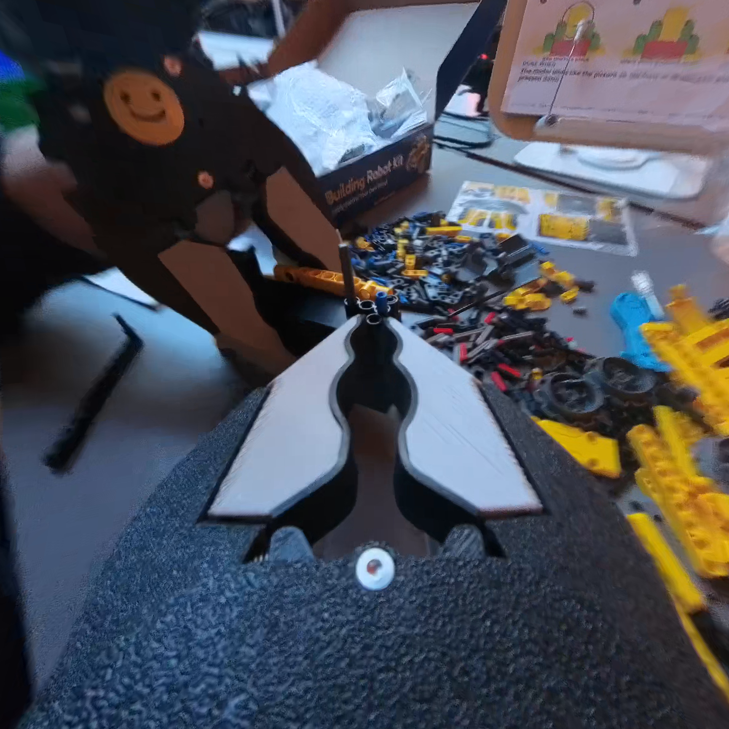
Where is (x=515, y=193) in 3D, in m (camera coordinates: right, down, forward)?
(0.192, -0.215, 0.409)

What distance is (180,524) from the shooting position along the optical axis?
0.210ft

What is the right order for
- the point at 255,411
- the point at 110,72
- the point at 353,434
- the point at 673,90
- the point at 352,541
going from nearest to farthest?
the point at 255,411, the point at 110,72, the point at 352,541, the point at 353,434, the point at 673,90

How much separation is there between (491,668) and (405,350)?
0.08 m

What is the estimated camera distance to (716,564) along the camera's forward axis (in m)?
0.14

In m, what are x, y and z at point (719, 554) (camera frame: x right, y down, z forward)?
(0.159, 0.084, 0.147)

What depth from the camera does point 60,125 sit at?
0.401 feet

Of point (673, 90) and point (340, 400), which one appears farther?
point (673, 90)

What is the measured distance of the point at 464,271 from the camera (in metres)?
0.30

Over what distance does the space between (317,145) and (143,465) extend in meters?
0.42

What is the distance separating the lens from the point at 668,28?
304mm

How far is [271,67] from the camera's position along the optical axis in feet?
1.75

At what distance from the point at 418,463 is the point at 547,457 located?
29 millimetres

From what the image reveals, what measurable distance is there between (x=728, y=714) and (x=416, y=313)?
9.91 inches

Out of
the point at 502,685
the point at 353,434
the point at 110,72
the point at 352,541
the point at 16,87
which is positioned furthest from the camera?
the point at 16,87

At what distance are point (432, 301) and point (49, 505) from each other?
0.892ft

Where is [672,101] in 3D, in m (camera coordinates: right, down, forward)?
(0.310, -0.263, 0.316)

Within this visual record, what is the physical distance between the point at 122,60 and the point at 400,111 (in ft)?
1.09

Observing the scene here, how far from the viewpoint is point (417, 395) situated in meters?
0.09

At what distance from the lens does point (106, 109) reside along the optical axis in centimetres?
12.6

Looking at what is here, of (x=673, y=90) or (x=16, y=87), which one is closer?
(x=673, y=90)

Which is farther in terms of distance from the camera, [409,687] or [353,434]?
[353,434]

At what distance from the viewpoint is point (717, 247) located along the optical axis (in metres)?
0.25
